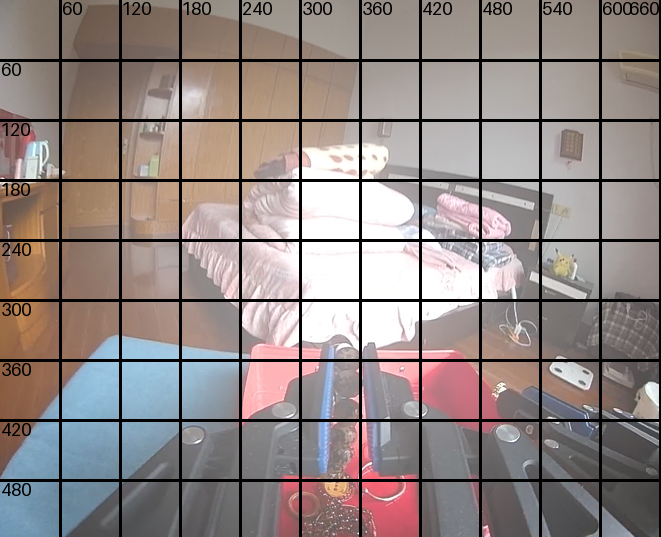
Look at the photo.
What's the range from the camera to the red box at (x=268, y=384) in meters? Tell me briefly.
That's 0.32 m.
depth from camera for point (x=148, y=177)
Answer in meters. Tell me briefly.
Point (x=148, y=177) sits about 2.74 m away.
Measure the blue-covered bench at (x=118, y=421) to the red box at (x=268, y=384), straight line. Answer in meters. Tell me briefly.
Just about 0.18 m.
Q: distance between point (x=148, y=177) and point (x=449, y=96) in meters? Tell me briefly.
3.28 m
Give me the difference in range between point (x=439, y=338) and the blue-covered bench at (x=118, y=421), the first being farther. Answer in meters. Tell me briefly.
It's 1.20 m deeper.
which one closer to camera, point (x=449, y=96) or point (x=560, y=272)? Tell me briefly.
Looks like point (x=560, y=272).
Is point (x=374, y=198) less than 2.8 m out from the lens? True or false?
True
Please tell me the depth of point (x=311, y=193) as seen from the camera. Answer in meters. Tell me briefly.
Approximately 1.04 m.
